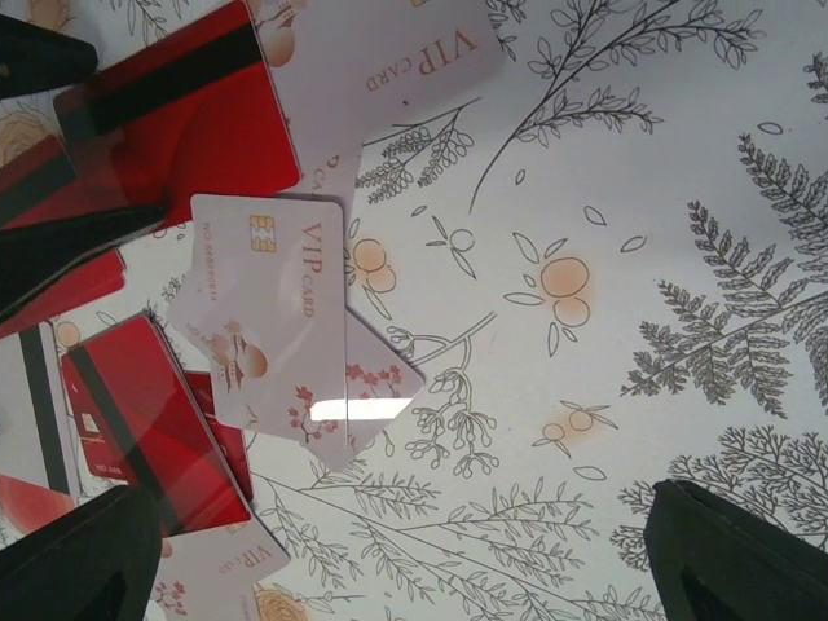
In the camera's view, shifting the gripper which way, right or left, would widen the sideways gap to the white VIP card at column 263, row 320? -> right
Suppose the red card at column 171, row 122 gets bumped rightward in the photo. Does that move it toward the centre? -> yes
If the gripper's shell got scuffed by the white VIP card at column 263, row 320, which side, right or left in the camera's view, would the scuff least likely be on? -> right
